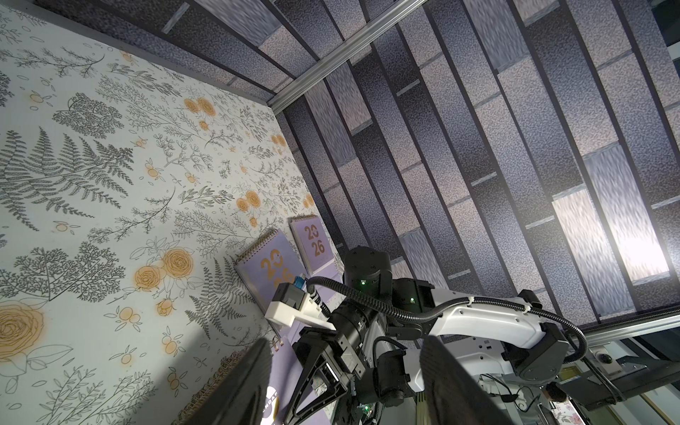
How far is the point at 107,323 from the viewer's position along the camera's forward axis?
24.5 cm

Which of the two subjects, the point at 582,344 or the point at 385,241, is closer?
the point at 582,344

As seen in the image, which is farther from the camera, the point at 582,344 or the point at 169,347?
the point at 582,344

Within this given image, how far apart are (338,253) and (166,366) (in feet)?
2.076

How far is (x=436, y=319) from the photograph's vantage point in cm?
35.7

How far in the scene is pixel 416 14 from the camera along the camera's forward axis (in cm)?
69.4

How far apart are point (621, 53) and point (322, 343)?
90.9 centimetres

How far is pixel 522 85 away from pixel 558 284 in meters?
0.545

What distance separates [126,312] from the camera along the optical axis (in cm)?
26.1

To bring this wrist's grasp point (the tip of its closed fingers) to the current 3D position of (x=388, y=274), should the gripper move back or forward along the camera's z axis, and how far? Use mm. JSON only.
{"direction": "forward", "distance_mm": 255}

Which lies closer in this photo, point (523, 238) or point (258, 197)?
point (258, 197)

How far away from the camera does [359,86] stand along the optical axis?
2.517 feet

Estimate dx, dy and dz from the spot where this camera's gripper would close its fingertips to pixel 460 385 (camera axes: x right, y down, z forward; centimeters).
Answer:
(3.3, -0.5, -2.8)

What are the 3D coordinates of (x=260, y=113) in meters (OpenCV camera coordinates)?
(-0.247, -0.272, 0.708)

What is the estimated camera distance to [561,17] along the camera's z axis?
0.598m

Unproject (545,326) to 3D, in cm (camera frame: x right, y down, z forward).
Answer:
(31.5, 16.8, 37.1)

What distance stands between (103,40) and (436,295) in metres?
0.640

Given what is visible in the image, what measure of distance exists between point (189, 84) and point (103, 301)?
1.349ft

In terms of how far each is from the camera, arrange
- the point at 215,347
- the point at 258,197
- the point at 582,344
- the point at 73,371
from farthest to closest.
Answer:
the point at 258,197, the point at 582,344, the point at 215,347, the point at 73,371

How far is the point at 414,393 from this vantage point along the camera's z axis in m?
0.487

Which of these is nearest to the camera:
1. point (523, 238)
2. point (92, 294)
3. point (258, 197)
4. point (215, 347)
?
point (92, 294)

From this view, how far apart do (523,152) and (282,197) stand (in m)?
0.676

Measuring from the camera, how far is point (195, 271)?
1.136ft

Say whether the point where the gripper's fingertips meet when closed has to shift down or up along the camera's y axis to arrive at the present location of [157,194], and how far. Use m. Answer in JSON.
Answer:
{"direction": "up", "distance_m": 0.073}

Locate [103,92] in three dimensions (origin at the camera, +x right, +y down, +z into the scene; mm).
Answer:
(-335, -154, 331)

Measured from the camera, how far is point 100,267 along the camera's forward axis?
0.257 metres

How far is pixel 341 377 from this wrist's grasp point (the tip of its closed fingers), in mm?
260
